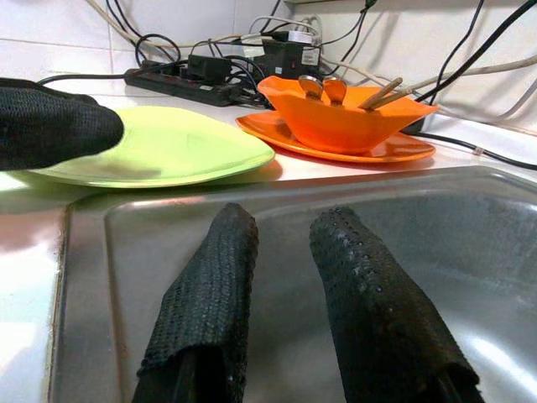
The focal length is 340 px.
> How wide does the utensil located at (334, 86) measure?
0.8 inches.
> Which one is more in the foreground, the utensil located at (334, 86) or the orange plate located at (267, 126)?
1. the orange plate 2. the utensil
2
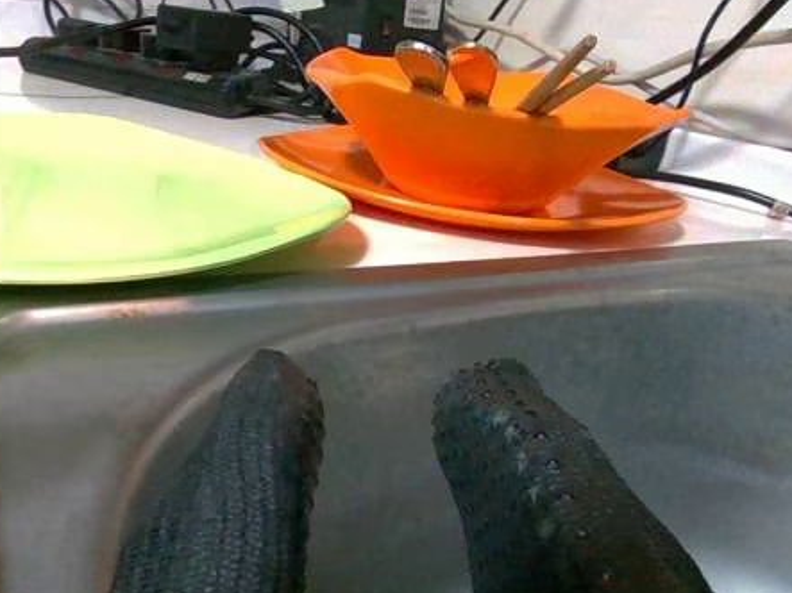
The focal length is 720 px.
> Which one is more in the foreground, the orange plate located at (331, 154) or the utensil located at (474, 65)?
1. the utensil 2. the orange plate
1
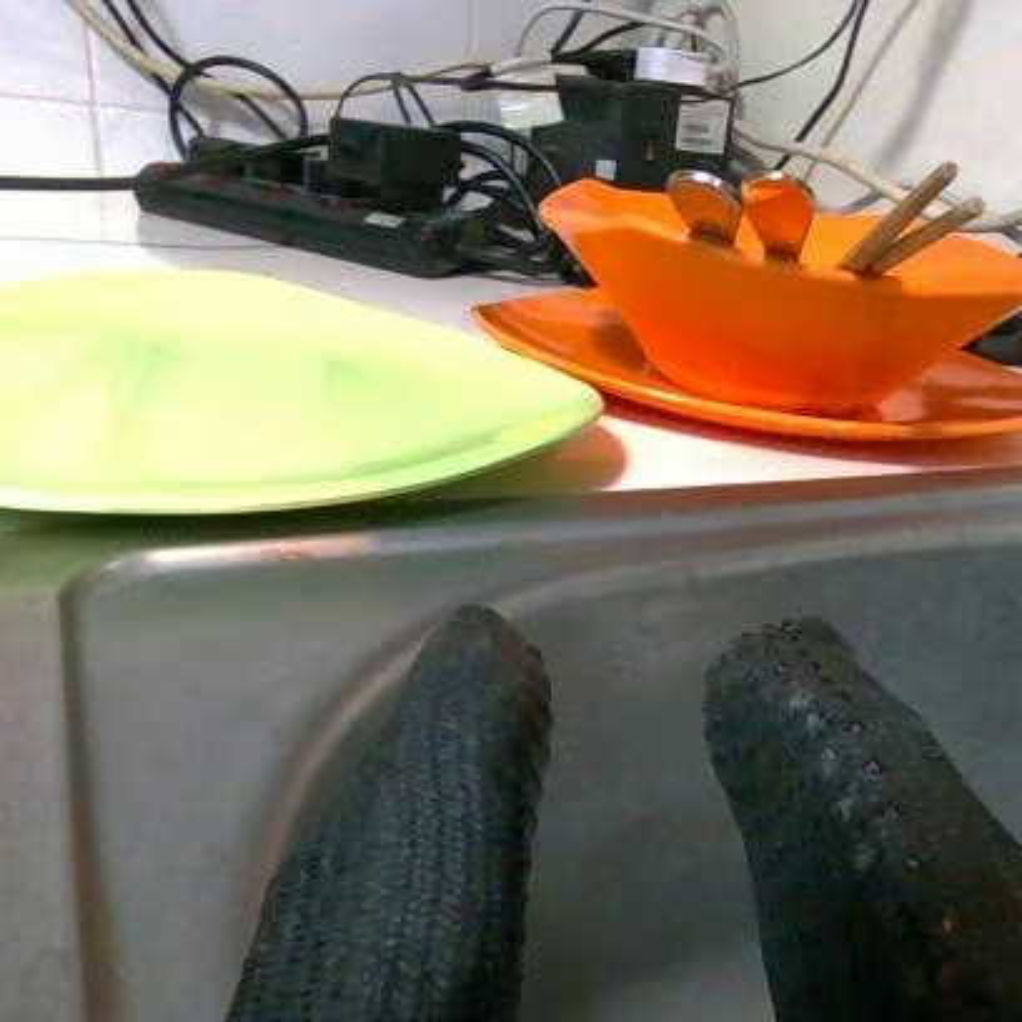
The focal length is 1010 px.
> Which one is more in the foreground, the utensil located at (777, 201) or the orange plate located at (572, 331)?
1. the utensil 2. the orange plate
1
